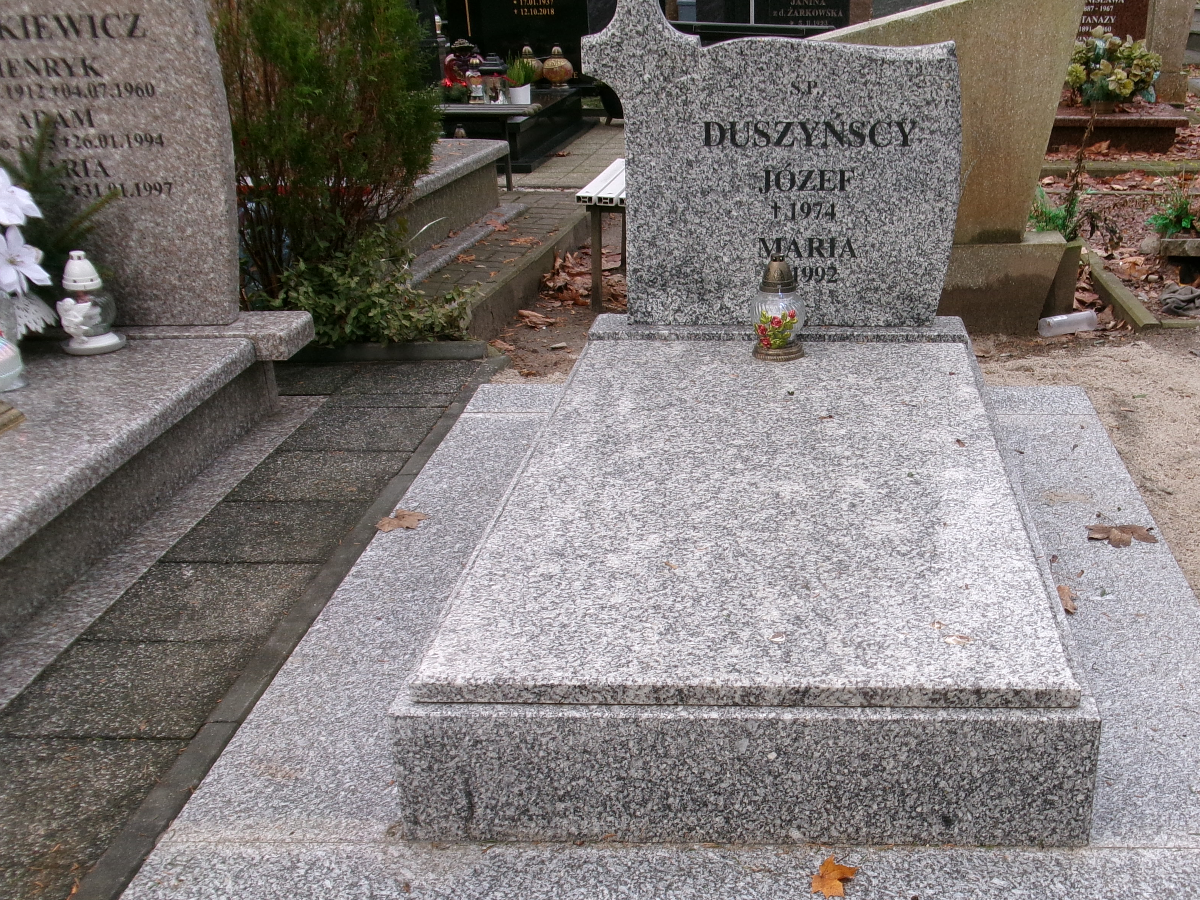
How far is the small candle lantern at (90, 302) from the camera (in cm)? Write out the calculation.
Endpoints: (71, 251), (105, 353)
Physical span ≈ 24.8 cm
Apparent span = √((105 − 71)² + (353 − 251)²) = 108 px
Focal length ≈ 1410 px
Depth = focal length × physical span ÷ apparent span = 1410 × 24.8 ÷ 108 = 323.8 cm
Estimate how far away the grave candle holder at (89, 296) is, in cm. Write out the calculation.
Endpoints: (71, 251), (105, 353)
Physical span ≈ 24.9 cm
Apparent span = √((105 − 71)² + (353 − 251)²) = 108 px
Depth = focal length × physical span ÷ apparent span = 1410 × 24.9 ÷ 108 = 325.1 cm
